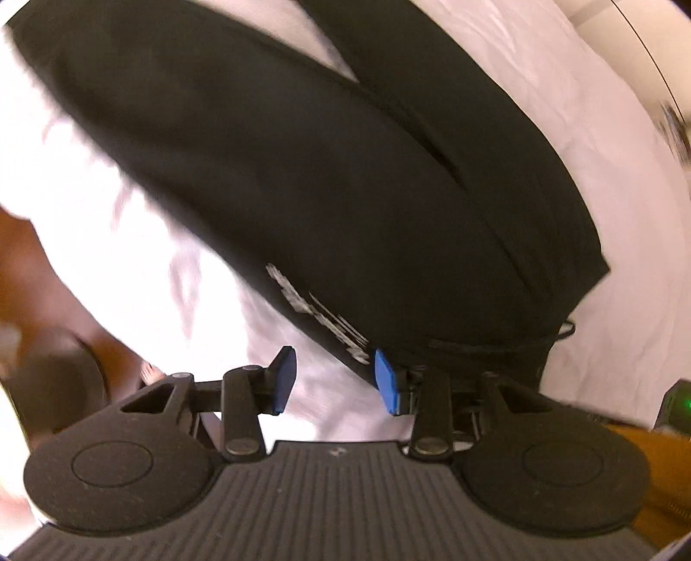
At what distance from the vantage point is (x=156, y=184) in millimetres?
225

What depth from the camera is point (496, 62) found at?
0.38m

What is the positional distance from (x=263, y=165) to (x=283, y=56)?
127 millimetres

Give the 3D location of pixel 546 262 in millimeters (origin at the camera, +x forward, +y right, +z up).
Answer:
(340, 259, 18)

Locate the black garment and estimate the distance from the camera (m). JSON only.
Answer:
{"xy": [346, 173], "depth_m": 0.271}

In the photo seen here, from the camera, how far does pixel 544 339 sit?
32.8 centimetres

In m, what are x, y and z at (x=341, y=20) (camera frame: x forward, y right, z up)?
(0.286, 0.003, 0.298)

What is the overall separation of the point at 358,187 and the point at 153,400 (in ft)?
0.78

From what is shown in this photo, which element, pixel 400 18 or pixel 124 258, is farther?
pixel 400 18

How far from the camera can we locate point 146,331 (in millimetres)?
227

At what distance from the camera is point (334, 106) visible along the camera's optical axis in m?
0.27

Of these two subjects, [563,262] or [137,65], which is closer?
[137,65]

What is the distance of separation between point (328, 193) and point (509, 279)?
21.1cm

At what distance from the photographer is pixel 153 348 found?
229 mm

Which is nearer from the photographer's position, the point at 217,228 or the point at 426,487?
the point at 426,487

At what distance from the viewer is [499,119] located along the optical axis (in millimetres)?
330

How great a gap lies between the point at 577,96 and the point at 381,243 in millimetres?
562

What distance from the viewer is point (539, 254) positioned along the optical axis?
0.33 m

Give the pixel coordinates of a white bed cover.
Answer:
(605,151)
